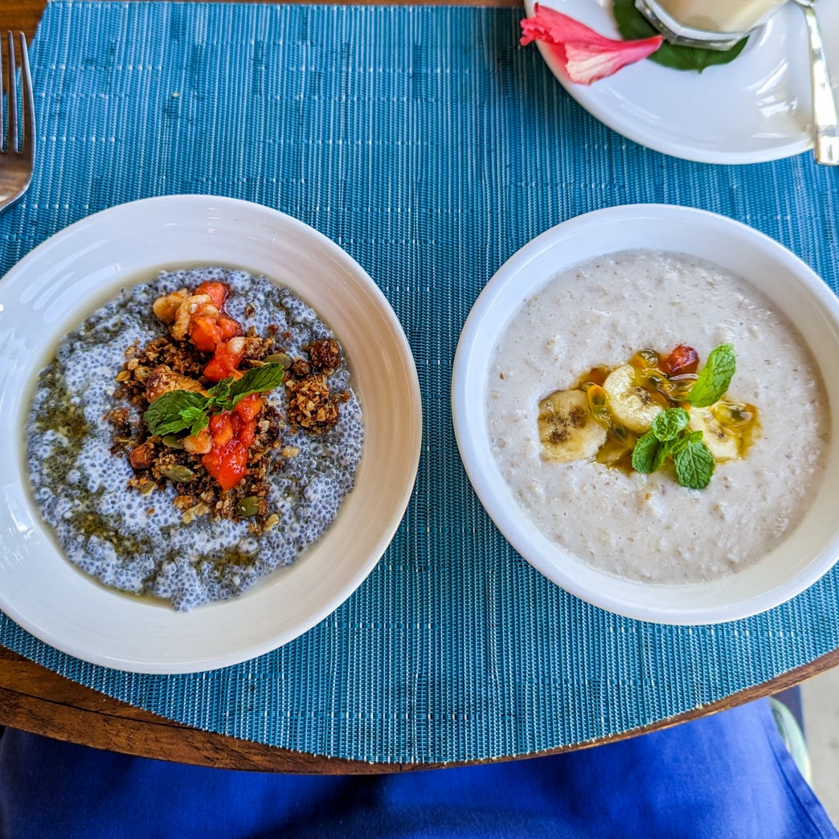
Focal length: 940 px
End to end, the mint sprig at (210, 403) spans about 1.9 inches.
